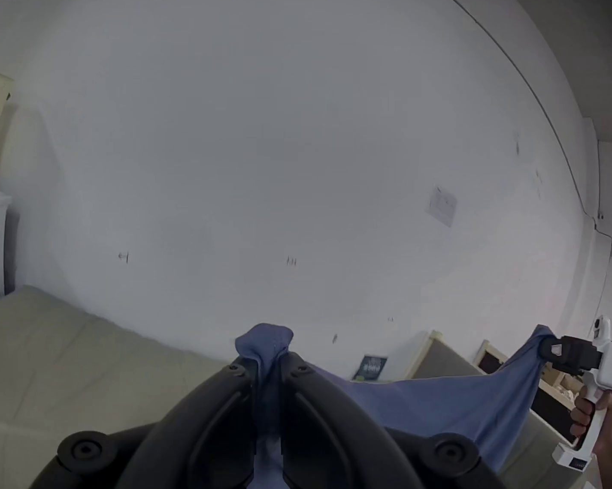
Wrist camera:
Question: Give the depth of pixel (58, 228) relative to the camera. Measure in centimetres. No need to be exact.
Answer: 65 centimetres

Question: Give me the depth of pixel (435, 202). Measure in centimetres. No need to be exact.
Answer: 112 centimetres

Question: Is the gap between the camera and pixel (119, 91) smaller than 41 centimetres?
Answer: no

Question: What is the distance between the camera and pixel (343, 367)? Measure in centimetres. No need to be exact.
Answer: 114 centimetres

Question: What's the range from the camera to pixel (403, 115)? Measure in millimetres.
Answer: 990 millimetres

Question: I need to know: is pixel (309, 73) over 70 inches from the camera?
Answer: no

